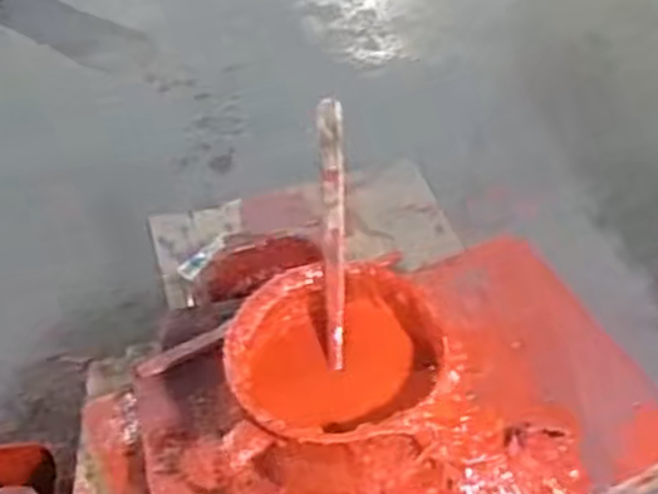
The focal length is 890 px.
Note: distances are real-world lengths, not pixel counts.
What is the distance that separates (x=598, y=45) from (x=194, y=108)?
2.368ft

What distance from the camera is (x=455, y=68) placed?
64.32 inches

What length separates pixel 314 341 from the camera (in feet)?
2.06

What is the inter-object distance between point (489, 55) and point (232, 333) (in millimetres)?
1164

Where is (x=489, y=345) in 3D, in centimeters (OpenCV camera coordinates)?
(12.6, 7.7, 69.5)

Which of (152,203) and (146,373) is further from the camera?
(152,203)

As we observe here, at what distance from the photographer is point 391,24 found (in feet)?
5.80

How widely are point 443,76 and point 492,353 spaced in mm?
1031

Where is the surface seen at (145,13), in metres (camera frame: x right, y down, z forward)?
(-0.386, -0.492, 1.943)

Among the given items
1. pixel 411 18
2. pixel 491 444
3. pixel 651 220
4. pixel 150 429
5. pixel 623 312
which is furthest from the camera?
pixel 411 18

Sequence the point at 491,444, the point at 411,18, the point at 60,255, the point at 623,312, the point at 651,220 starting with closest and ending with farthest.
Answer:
1. the point at 491,444
2. the point at 623,312
3. the point at 651,220
4. the point at 60,255
5. the point at 411,18

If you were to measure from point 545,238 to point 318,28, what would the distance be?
2.661ft

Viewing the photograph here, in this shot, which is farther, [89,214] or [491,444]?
[89,214]

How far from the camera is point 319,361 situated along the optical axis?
2.022ft

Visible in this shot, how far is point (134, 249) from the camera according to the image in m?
1.37

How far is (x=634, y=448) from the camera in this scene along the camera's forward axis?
2.213 feet

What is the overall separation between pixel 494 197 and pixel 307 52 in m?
0.68

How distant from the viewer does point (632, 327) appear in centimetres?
113.0

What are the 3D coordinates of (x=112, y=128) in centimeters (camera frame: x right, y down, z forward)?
(-38.1, -20.7, 162.1)

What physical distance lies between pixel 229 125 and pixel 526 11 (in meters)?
0.59

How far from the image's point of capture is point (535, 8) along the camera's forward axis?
165.2 centimetres

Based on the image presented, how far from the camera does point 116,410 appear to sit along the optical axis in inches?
28.79

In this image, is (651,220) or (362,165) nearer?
(651,220)
